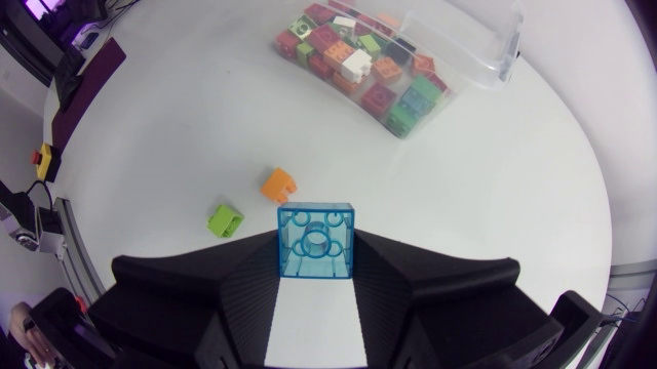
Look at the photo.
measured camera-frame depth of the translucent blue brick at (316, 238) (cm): 10
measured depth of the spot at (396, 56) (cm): 16
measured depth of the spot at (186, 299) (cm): 4
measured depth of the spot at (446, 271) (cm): 4
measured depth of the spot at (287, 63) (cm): 31
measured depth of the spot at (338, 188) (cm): 26
